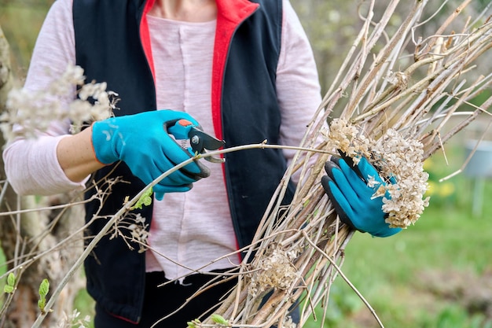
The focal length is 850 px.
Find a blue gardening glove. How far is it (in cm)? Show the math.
Location: (148, 148)
Endpoints: (93, 124), (208, 173)
Span in pixels = sqrt((208 - 93)**2 + (173 - 124)**2) = 125 px
True span ~ 17.8 cm
Distance from the camera = focal length * true span / span in pixels = 850 * 17.8 / 125 = 121.0 cm
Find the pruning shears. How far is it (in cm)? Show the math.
Location: (201, 141)
Endpoints: (178, 120), (224, 160)
Span in pixels = sqrt((224 - 178)**2 + (160 - 120)**2) = 61 px
True span ~ 8.4 cm
Distance from the camera = focal length * true span / span in pixels = 850 * 8.4 / 61 = 117.0 cm
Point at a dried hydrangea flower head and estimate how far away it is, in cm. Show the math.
Location: (390, 168)
Endpoints: (341, 119), (423, 211)
Span in pixels = sqrt((423 - 341)**2 + (211 - 119)**2) = 123 px
True span ~ 16.0 cm
Distance from the camera = focal length * true span / span in pixels = 850 * 16.0 / 123 = 110.6 cm
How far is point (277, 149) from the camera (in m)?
1.461
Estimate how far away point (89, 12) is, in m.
1.385
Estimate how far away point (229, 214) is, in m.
1.418
